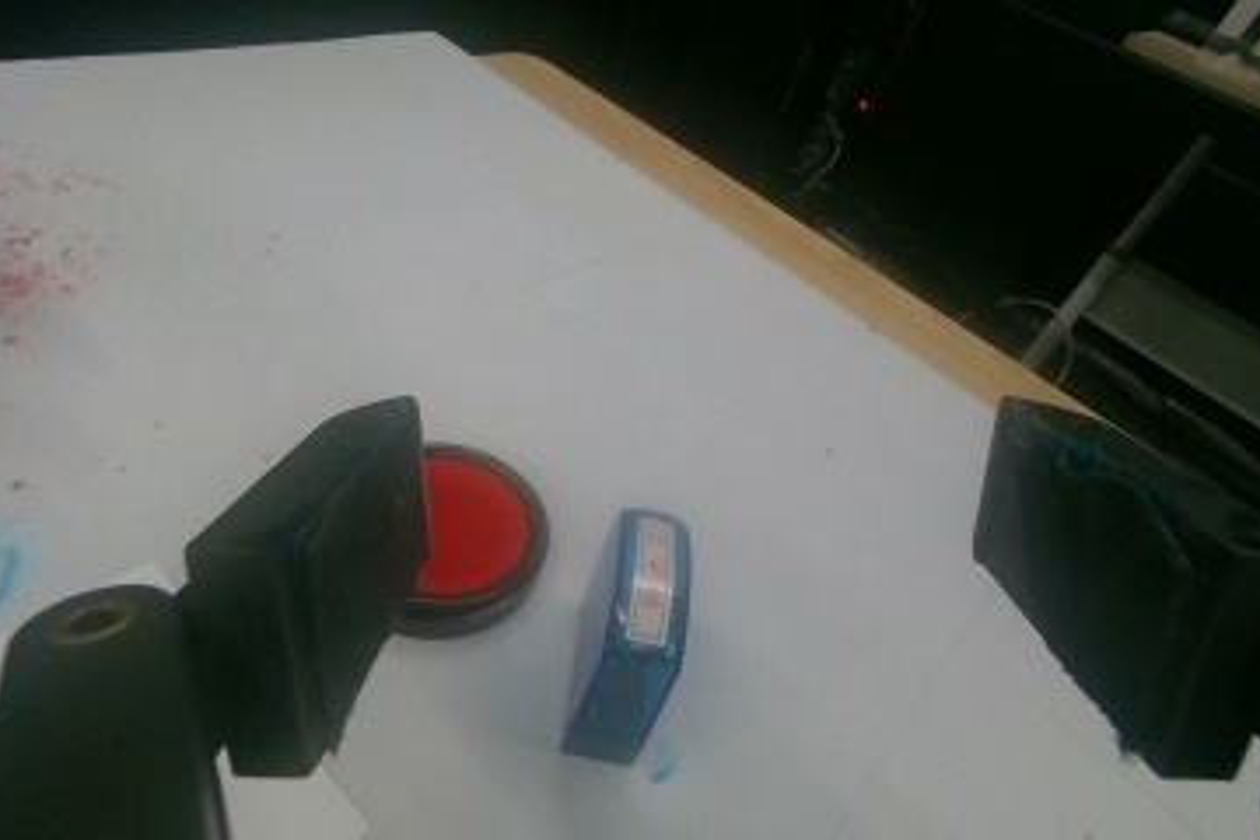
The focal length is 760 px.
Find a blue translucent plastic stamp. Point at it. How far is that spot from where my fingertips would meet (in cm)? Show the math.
Where the fingertips would meet: pixel (702, 464), depth: about 11.2 cm
Blue translucent plastic stamp: pixel (635, 603), depth: about 18.5 cm
Forward = object depth - fingertip depth = 18.5 - 11.2 = 7.3 cm
Right of the fingertips: about -1.1 cm
Down from the fingertips: about 3.8 cm
Straight-line distance = sqrt(forward^2 + right^2 + down^2) = sqrt(7.3^2 + (-1.1)^2 + 3.8^2) = 8.3 cm
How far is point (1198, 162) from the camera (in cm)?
128.5
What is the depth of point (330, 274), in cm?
33.3
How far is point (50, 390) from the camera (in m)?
0.254
